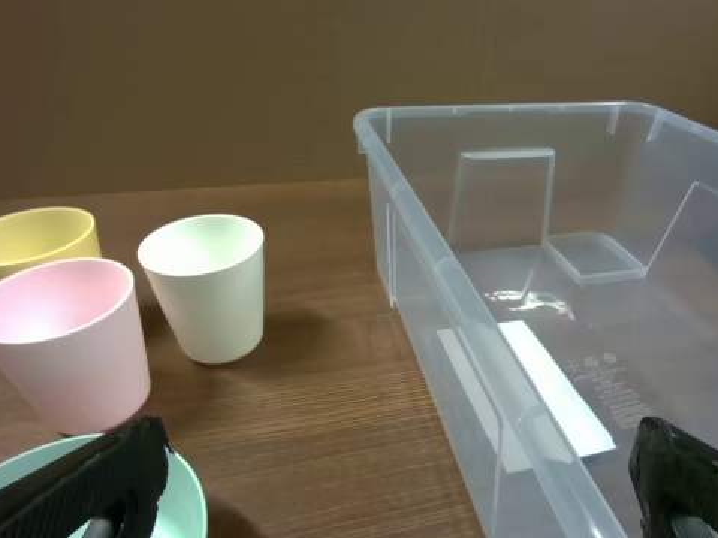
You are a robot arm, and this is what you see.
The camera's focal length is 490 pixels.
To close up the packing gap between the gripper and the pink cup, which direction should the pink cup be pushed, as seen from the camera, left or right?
Right

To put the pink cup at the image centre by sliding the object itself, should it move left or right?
Right

